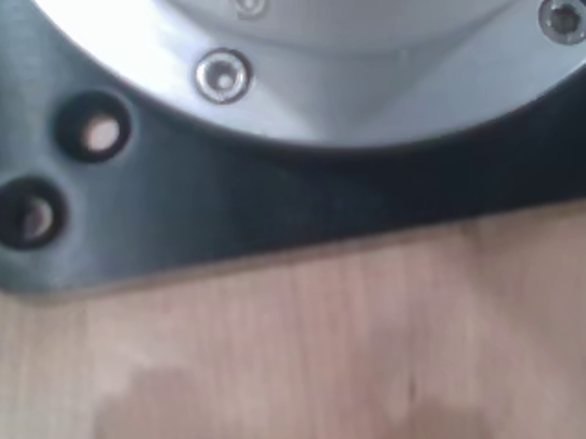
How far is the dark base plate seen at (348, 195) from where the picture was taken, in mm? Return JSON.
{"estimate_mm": 177}
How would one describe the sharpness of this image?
Soft and somewhat blurred
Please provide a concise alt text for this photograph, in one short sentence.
A round silver metal part with recessed screws sits on a dark plate above a pale wooden surface.
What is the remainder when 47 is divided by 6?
The remainder is 5
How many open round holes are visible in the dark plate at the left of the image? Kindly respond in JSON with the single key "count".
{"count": 2}
